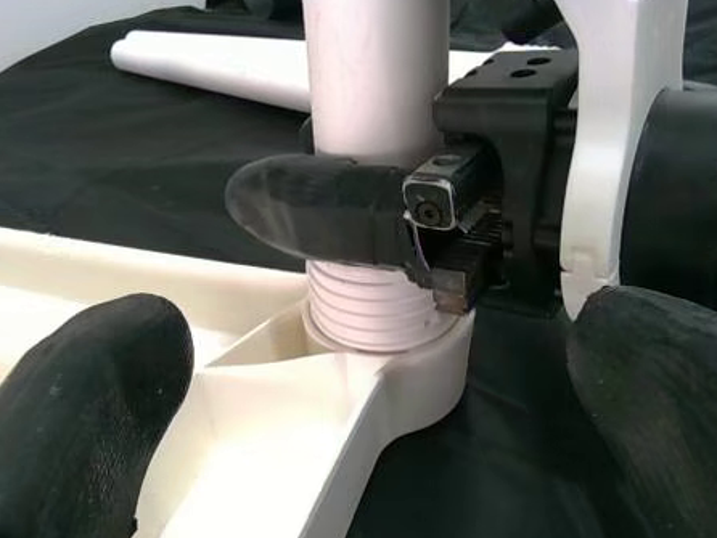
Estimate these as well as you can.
what depth is the spot at (661,447) at
[cm] Leave out the unit.

7.8

What is the Euclidean distance between the spot at (487,257) and the spot at (140,198) in cm? Leave out the unit.

23.9

how far away is the spot at (140,198) from the camera in this shot
[cm] Leave out the unit.

33.6

Give the 3D distance separating the spot at (661,447) and the spot at (540,126). [cm] Leave out the unit.

6.9

the camera and the spot at (74,495) less than 3.1 cm apart? Return a boolean.

false

What is the depth value of the spot at (540,126) in cm? Leave out the unit.

12.8

Need to know how much deeper the spot at (473,468) is than the spot at (487,257). [cm] Leave out the unit.

4.2

